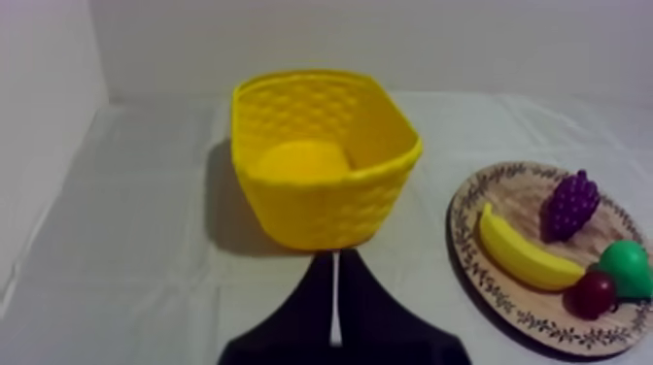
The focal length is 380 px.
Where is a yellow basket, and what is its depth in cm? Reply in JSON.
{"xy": [314, 106], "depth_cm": 53.4}
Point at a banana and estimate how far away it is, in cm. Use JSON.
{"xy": [547, 272], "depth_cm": 34.9}
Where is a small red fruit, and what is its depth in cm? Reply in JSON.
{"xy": [593, 293], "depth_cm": 31.7}
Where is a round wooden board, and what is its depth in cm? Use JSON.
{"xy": [515, 183], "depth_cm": 50.0}
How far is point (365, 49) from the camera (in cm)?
66.2
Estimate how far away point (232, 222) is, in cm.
43.7
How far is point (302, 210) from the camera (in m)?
0.35
